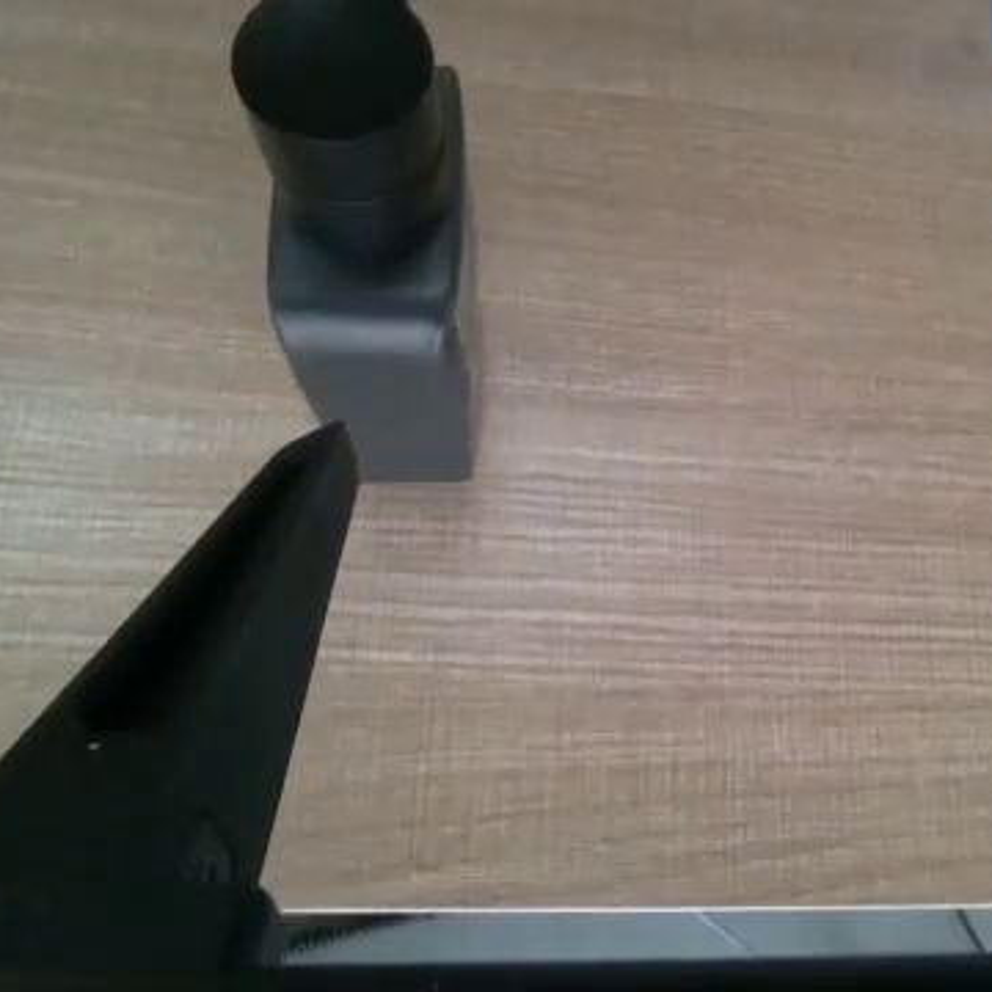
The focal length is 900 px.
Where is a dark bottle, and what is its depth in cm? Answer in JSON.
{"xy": [345, 92], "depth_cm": 13.7}
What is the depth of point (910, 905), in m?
0.243
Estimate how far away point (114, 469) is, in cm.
24.7
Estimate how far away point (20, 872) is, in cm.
6.2
